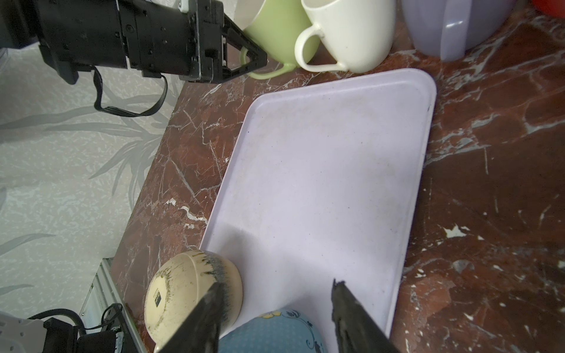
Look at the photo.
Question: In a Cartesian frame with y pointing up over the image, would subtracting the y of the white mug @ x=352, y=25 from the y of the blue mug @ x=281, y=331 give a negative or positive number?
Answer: negative

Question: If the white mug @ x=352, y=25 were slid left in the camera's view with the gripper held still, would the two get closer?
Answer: yes

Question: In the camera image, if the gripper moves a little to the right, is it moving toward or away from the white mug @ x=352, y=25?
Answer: toward

